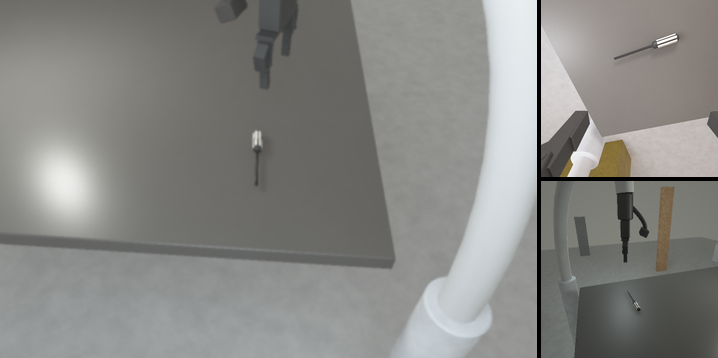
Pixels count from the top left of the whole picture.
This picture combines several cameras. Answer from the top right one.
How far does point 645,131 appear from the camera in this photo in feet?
4.54

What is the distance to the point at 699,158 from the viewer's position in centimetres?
151.1

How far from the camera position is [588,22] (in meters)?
0.24

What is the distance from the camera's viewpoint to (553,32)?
0.842 ft

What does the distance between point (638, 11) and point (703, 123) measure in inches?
54.91

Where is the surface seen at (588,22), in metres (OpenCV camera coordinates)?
(-0.081, -0.130, 0.243)

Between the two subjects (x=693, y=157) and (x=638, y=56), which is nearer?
(x=638, y=56)

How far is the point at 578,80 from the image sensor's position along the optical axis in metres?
0.30

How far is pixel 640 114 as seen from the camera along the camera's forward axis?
331 millimetres

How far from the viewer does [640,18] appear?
23.1 cm

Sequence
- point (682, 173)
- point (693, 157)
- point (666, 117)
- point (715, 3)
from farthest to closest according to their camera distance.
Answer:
point (682, 173), point (693, 157), point (666, 117), point (715, 3)

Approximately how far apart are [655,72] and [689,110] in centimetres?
14.0

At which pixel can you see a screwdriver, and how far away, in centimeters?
[656, 44], 23.6 centimeters

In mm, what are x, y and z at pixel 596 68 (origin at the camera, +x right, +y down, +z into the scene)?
(-76, -45, 284)

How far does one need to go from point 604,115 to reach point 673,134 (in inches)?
49.62

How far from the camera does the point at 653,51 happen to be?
0.842 ft

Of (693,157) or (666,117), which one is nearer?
(666,117)

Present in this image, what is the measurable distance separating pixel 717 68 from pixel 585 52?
290mm
